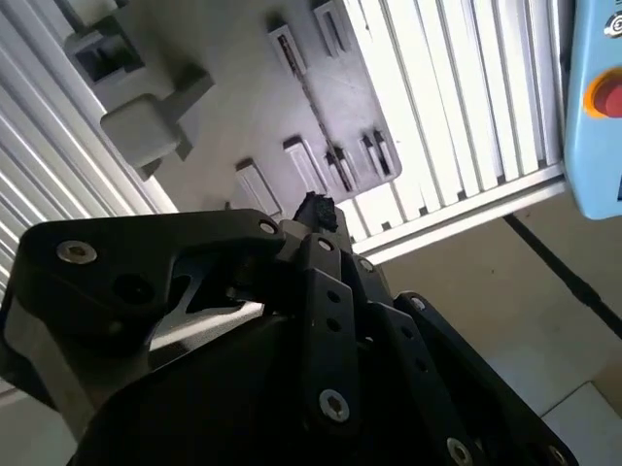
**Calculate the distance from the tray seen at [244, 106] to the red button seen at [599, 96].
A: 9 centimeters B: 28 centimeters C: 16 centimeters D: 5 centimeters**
B

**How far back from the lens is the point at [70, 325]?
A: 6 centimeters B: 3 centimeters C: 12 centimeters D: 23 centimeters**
A

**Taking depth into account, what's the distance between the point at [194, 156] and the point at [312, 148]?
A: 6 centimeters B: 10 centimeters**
B

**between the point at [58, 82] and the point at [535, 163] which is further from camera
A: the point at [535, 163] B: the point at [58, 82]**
A

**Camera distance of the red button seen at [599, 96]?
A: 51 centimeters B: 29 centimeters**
B

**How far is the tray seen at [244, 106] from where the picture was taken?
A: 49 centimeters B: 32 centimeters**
B

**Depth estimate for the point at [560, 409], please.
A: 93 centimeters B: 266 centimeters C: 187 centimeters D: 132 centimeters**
C

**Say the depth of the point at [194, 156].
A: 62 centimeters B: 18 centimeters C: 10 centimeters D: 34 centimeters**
D

